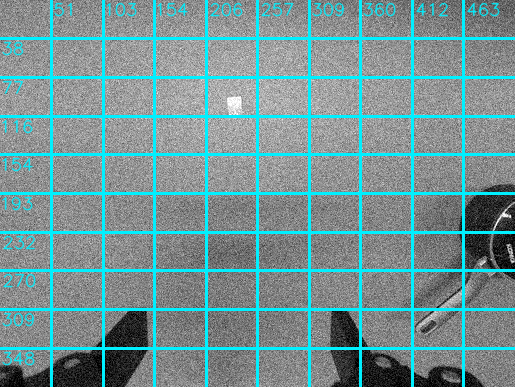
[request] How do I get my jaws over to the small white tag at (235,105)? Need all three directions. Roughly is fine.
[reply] left by 0.03 m, up by 0.19 m, forward by 0.40 m
